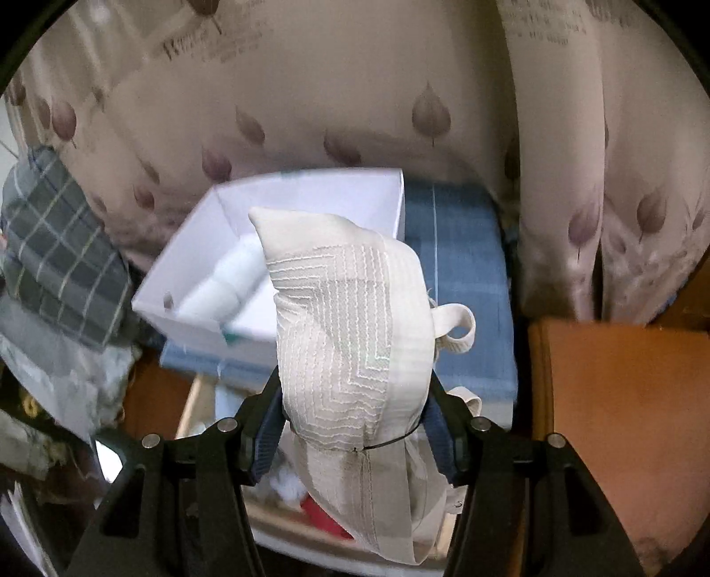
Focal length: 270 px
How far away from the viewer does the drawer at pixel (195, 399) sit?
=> 37.5 centimeters.
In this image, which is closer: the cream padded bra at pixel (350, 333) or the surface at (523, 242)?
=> The cream padded bra at pixel (350, 333).
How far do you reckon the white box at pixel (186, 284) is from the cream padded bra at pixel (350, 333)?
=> 33.7 centimeters.
